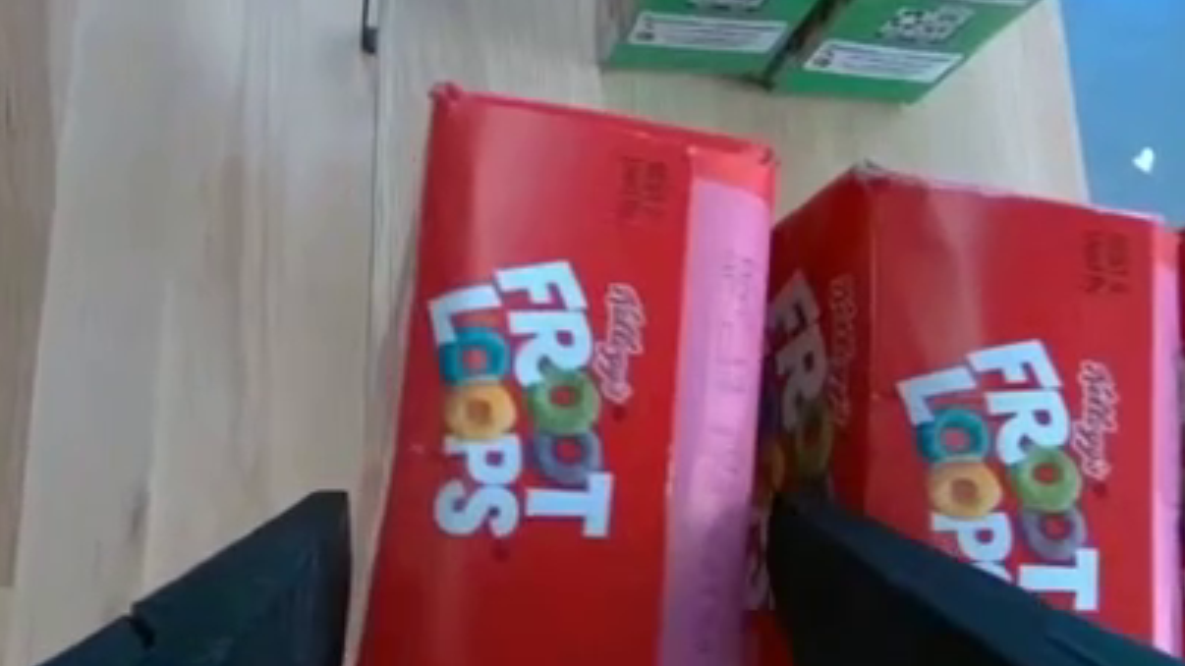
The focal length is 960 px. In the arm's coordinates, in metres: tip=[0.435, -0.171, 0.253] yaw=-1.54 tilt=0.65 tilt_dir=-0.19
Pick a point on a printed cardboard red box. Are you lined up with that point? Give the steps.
Printed cardboard red box: pixel (552, 646)
Going straight down, the gripper lands at: (574, 525)
Offset right in the image ≈ -0.005 m
Offset up in the image ≈ -0.013 m
Image right, in the arm's axes = (cos(yaw), sin(yaw)) = (cos(-1.54), sin(-1.54)) = (0.031, -1.000)
Image up, in the arm's axes = (-sin(yaw), cos(yaw)) = (1.000, 0.031)
Move = offset right × image right + offset up × image up = -0.005 × (0.031, -1.000) + (-0.013) × (1.000, 0.031) = (-0.013, 0.005) m
Target = tip + move = (0.435, -0.171) + (-0.013, 0.005) = (0.422, -0.166) m
Distance to move = √((-0.013)² + 0.005²) = 0.014 m
Lined up (within 0.02 m)? 0.014 < 0.02, so yes
